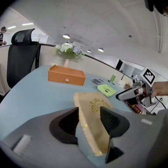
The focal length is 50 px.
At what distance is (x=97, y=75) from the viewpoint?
843 mm

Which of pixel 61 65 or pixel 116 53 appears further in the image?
pixel 116 53

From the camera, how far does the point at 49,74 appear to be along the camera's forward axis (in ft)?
0.89

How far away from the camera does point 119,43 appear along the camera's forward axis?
2683mm

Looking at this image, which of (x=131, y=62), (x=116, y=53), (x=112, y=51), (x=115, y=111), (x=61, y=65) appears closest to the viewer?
(x=115, y=111)

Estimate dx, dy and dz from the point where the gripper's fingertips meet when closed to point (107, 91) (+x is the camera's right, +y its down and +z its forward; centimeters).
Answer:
(15.8, 0.8, 23.6)

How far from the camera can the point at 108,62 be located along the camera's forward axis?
4598mm

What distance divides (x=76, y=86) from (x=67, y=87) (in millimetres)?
59

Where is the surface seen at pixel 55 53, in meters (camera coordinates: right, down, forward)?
(-0.341, -0.354, 0.490)

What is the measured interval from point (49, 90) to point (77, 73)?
0.699 ft

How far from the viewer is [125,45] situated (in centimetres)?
233.8

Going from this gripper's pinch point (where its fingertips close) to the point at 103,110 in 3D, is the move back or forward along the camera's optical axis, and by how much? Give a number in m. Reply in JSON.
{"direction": "back", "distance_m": 0.026}

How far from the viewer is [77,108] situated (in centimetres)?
9.5

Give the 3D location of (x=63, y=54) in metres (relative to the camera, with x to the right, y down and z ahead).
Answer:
(-0.249, -0.346, 0.528)

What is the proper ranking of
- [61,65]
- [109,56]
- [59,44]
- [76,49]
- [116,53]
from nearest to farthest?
[76,49] < [61,65] < [116,53] < [109,56] < [59,44]

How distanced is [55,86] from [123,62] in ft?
19.98

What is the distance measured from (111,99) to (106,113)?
0.30 meters

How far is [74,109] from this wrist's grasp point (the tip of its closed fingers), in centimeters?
4.7

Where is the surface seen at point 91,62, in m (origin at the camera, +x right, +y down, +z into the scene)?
(0.106, -0.323, 0.693)

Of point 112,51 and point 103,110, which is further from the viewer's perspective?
point 112,51

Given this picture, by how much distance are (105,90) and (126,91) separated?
0.19m

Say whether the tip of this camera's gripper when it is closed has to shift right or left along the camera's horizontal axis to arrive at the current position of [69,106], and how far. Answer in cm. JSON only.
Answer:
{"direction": "left", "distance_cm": 8.4}

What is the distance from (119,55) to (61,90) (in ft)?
15.54

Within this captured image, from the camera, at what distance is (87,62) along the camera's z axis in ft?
2.22

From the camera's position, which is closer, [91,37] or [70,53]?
[70,53]

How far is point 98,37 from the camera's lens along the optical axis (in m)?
3.12

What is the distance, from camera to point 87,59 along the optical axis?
0.66m
